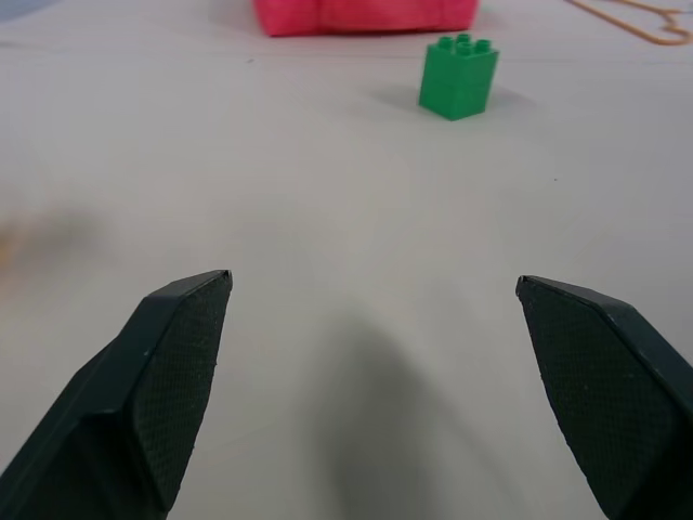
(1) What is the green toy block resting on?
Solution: The green toy block is on a white surface.
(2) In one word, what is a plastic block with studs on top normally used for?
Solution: Building
(3) Depth ordering question: the green cube seen at (457, 76) in front of the spot at (343, 505) relative to the camera? Answer yes or no.
Solution: No
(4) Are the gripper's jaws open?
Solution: Yes, they are open.
